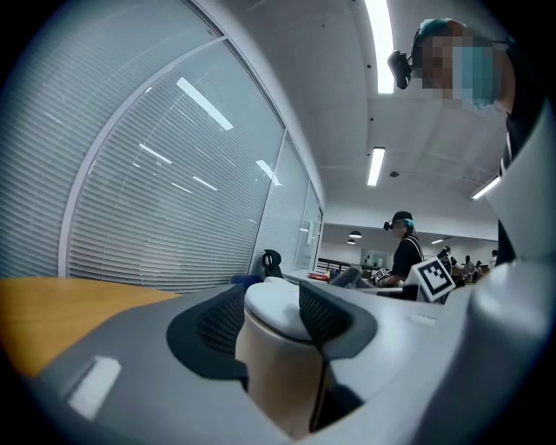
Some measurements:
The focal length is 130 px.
which of the kettle at [275, 304] and the spot at pixel [209, 141] does the camera see from farther away
Answer: The spot at pixel [209, 141] is the farther one.
For this image, is the camera closer to the spot at pixel [374, 221] or not, when compared with the spot at pixel [233, 118]? Yes or no?
Answer: no
Does the camera see the spot at pixel [341, 210] at a greater distance than the spot at pixel [234, 145]? Yes or no?
Answer: yes
What's the camera's distance to the spot at pixel [260, 228]? I need it in mm. Roughly is fine.
Answer: 1123 mm, roughly.
How far does the camera sit from the spot at pixel [223, 243]? I need it in mm. Roughly is fine.
Answer: About 801 mm.
What's the straight distance from the kettle at [275, 304] over to the spot at pixel [223, 243]? I need it in mm. Roughly is fine.
Answer: Close to 774 mm.
